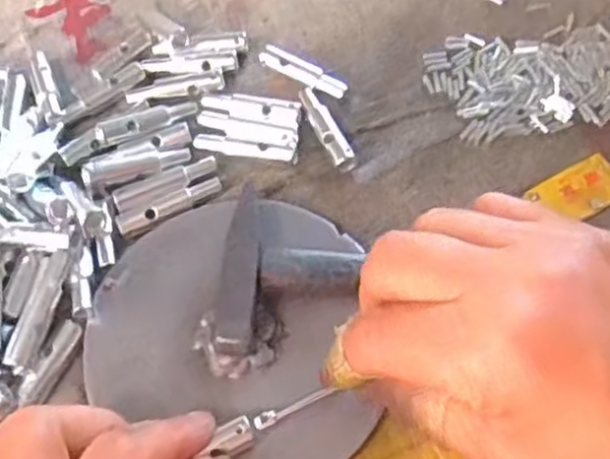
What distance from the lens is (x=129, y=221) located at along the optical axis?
32.3cm

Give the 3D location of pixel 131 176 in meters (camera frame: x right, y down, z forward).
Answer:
(-0.082, -0.025, 0.333)

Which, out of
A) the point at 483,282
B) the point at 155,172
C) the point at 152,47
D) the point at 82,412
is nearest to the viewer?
the point at 483,282

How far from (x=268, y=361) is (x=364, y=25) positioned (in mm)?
196

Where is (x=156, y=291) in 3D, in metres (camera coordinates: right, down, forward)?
(-0.063, 0.026, 0.305)

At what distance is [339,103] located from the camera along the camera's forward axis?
357 millimetres

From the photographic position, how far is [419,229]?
0.24 metres

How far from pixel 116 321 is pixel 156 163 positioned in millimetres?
80

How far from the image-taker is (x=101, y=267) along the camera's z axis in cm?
31.4

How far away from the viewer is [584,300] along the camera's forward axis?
0.21 m

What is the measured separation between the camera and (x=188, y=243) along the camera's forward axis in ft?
1.01

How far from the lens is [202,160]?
340mm

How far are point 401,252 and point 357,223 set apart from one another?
0.299ft

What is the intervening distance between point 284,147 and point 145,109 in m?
0.08

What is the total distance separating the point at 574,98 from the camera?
0.35 m

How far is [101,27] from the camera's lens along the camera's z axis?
398 millimetres

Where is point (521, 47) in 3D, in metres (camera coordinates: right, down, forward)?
(0.112, -0.094, 0.369)

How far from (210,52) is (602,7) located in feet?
0.69

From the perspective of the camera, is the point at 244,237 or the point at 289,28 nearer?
the point at 244,237

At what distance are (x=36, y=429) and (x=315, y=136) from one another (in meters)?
0.18

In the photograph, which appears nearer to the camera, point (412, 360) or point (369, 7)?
point (412, 360)

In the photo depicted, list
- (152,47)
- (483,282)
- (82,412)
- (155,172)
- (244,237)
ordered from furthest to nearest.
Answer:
(152,47)
(155,172)
(244,237)
(82,412)
(483,282)

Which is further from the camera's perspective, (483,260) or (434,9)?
(434,9)
